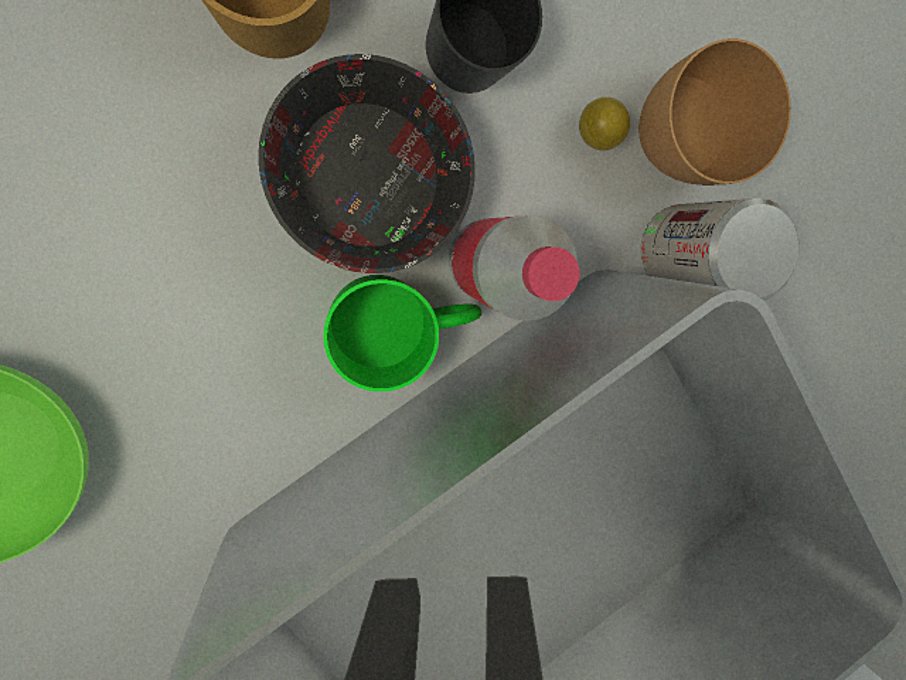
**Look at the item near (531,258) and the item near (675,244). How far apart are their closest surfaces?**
About 10.0 centimetres

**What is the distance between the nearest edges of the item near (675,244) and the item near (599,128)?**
About 6.9 centimetres

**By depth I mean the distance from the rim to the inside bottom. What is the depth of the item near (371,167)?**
About 6.9 centimetres

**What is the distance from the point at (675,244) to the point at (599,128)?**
About 10.6 centimetres

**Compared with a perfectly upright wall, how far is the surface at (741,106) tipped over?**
About 13°

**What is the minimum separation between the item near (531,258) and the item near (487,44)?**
About 9.2 centimetres

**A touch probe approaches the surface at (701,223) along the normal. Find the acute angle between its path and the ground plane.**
About 0°

